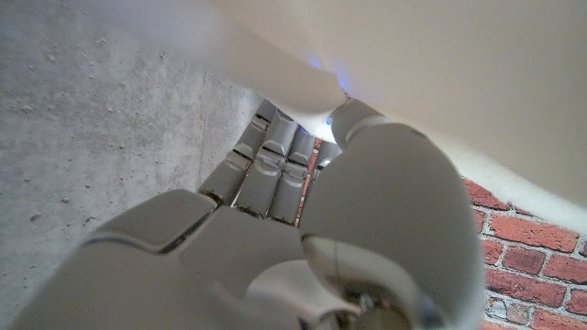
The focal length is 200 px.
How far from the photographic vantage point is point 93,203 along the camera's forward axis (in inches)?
11.71

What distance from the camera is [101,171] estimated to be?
30.1cm

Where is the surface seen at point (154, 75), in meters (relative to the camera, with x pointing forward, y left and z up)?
(0.356, 0.250, 0.157)

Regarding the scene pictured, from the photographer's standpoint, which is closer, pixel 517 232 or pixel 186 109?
pixel 186 109

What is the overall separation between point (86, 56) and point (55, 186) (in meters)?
0.159

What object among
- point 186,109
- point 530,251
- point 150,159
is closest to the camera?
point 150,159

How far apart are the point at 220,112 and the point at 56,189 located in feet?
1.145

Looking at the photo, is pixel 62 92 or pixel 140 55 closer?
pixel 62 92

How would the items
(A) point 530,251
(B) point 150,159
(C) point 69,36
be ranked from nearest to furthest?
(C) point 69,36 < (B) point 150,159 < (A) point 530,251

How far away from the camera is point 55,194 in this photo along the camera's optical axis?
25.7 centimetres

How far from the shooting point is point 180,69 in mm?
405

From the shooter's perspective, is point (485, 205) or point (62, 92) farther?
point (485, 205)

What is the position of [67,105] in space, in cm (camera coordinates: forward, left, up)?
(25.4, 28.7, 7.7)

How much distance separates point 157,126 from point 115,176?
0.106 meters

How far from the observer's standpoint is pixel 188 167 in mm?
468

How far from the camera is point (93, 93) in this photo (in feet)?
0.910

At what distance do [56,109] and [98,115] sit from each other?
0.140ft

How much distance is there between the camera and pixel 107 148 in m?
0.305

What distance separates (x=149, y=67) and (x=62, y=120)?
147 mm

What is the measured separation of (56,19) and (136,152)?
0.568 feet

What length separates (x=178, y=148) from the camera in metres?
0.431

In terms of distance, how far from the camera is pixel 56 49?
0.238 m

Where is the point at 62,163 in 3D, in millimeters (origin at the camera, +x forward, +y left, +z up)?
(259, 298, 10)
